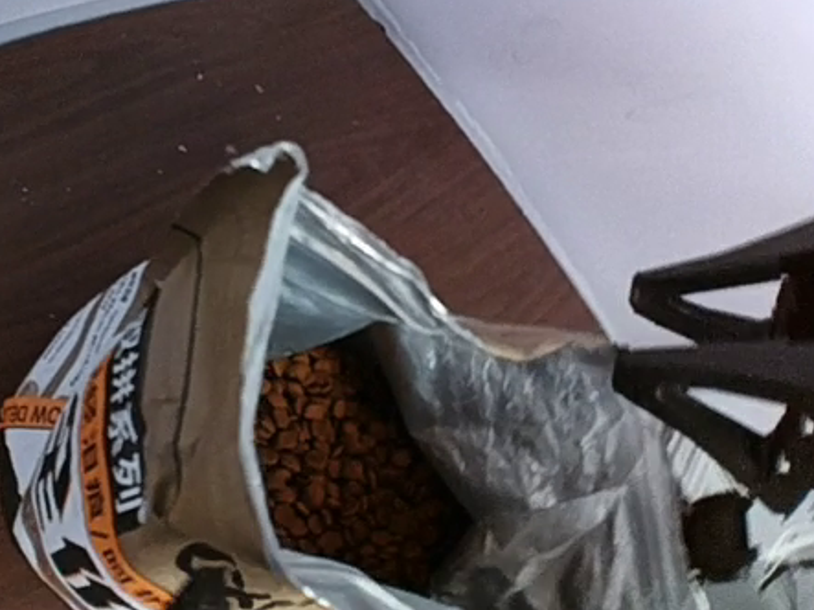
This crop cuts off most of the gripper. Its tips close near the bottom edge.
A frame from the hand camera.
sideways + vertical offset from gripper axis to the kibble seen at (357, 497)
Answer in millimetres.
Right: 3 millimetres; down: 88 millimetres.

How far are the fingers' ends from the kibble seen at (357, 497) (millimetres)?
145 millimetres.

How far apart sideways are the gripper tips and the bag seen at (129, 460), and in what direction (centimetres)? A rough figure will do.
Left: 5 centimetres.

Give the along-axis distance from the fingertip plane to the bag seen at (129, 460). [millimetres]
40 millimetres.

